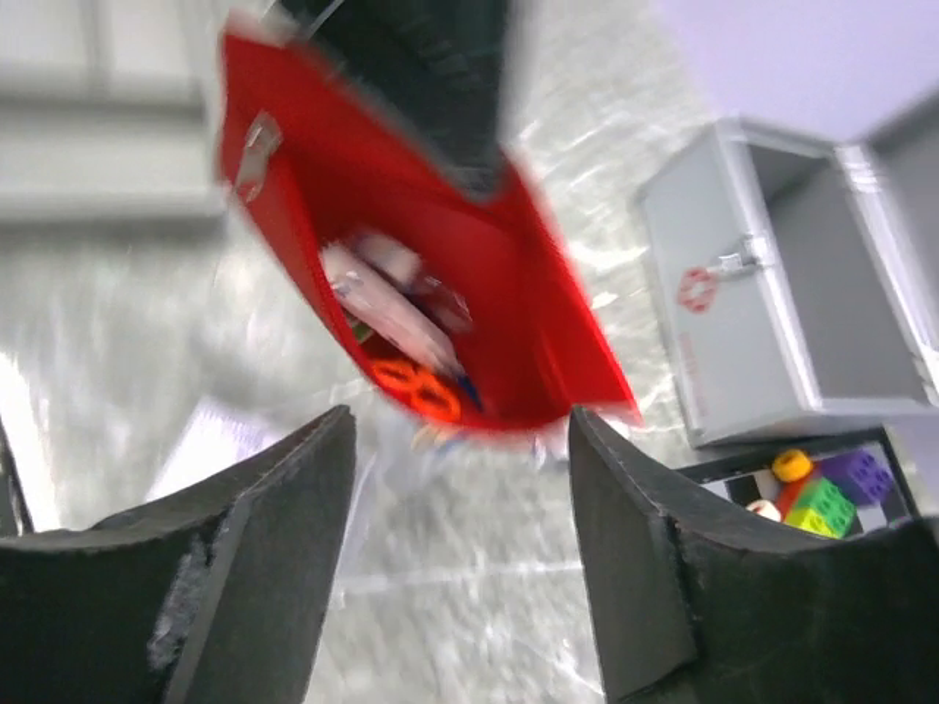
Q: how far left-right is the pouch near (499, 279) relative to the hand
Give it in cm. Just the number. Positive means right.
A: 1.2
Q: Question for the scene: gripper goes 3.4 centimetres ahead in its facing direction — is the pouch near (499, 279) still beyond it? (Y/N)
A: Y
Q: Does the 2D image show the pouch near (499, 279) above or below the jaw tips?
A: above
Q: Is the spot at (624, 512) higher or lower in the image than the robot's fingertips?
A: lower
